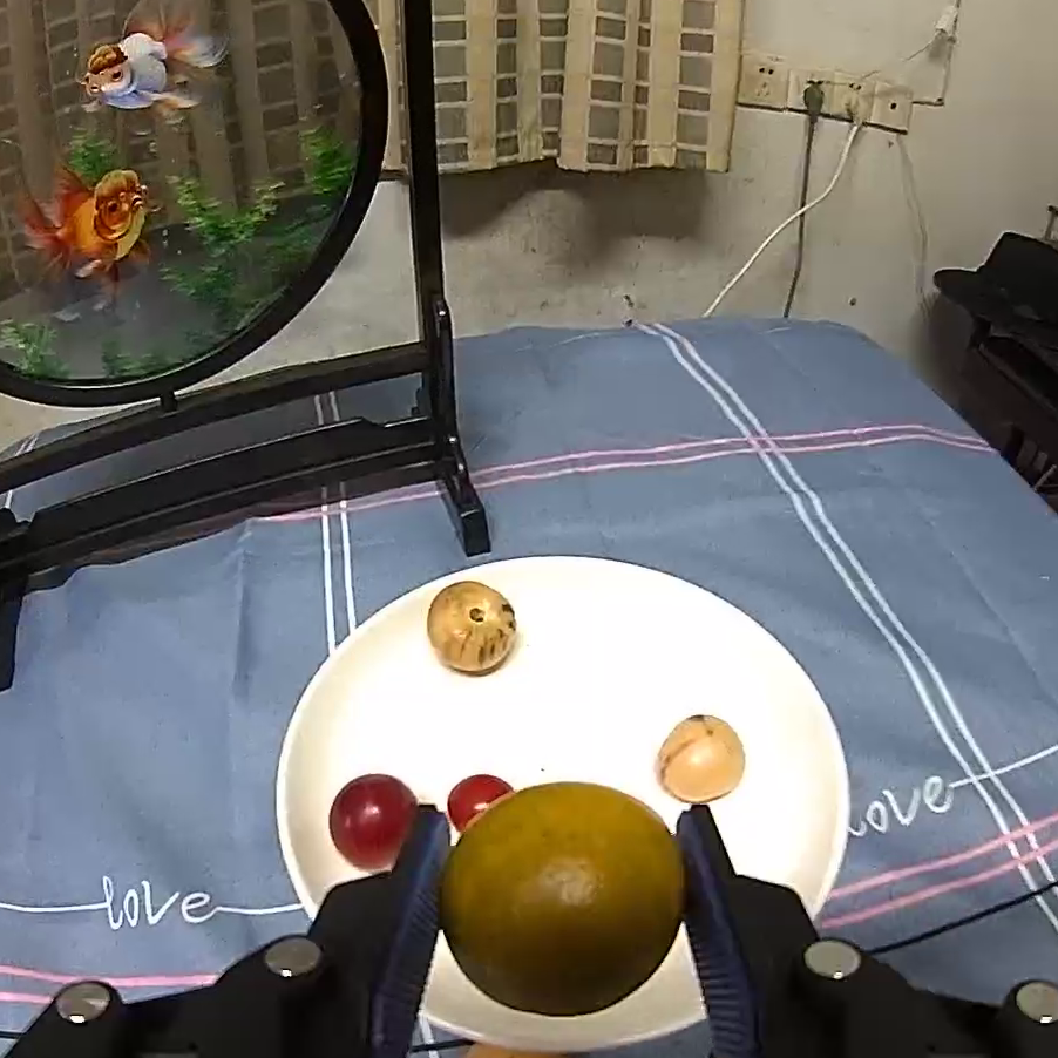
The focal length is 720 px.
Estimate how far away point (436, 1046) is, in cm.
25.6
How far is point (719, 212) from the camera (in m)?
0.99
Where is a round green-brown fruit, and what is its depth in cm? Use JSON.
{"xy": [560, 896], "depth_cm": 9.6}
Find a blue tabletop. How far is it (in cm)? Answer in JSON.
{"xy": [114, 714], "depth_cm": 35.1}
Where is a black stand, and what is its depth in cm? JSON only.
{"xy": [126, 163], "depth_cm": 26.2}
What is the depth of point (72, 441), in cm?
36.1
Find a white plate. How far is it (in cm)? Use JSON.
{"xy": [782, 703], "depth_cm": 34.3}
